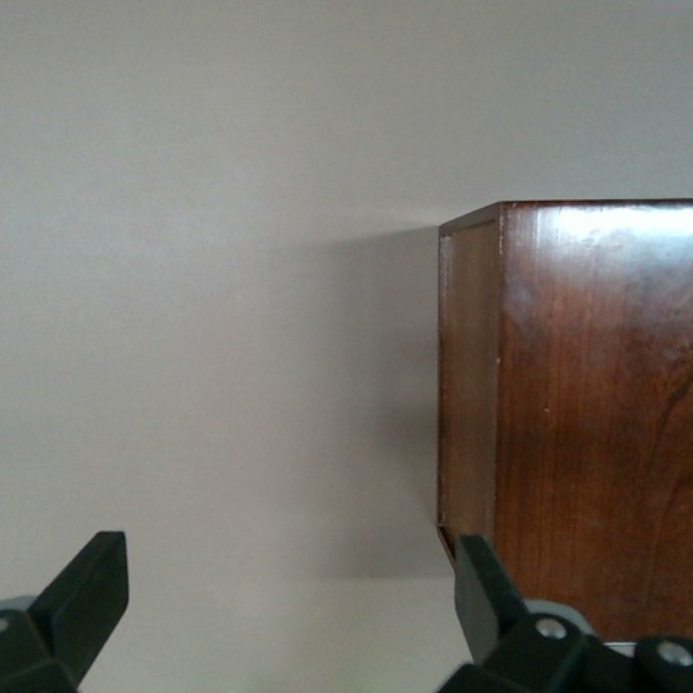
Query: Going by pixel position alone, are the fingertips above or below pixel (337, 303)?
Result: Below.
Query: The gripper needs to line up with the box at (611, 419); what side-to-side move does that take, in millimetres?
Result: 222 mm right.
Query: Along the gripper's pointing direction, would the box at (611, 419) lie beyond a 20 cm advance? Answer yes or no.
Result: Yes.
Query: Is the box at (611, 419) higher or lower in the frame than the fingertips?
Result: Higher.
